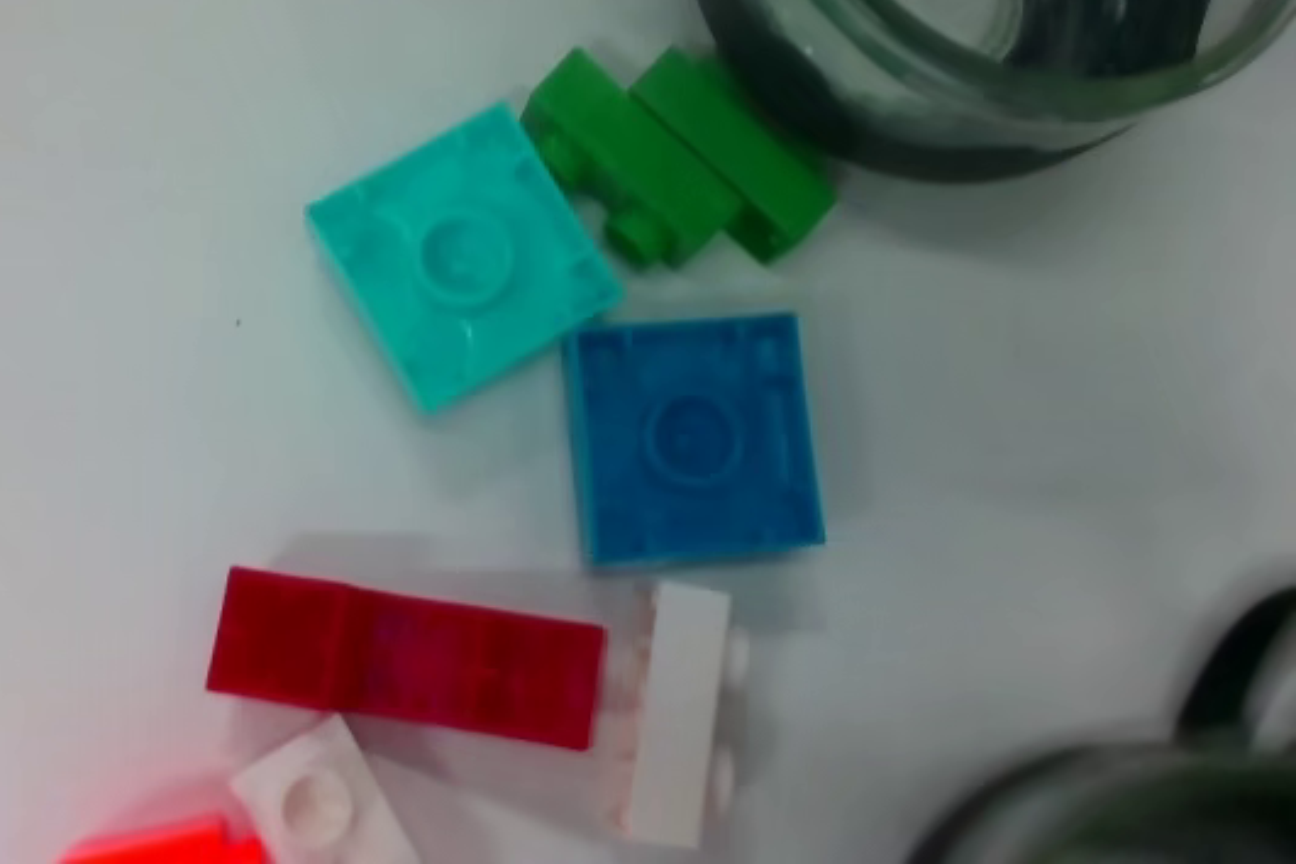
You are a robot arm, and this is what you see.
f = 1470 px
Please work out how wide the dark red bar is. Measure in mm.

15 millimeters

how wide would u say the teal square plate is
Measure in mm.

32 millimeters

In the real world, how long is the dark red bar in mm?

48 millimeters

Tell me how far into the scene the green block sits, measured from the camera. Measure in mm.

200 millimeters

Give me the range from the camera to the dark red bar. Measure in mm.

184 millimeters

